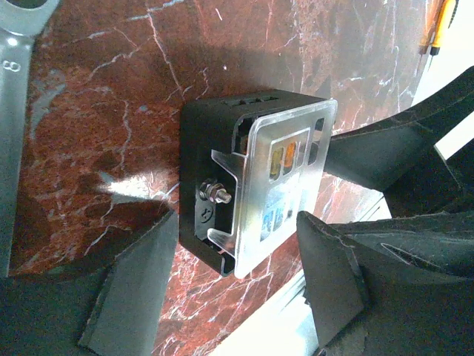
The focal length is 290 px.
(1) lateral delta fingertips to the metal wrench at pixel (24, 18)
[a] 4.7 centimeters to the left [b] 4.7 centimeters to the right
Solution: [a]
(2) What's the distance from my viewpoint to the metal wrench at pixel (24, 18)?
[a] 10.2 centimeters [b] 7.2 centimeters
Solution: [b]
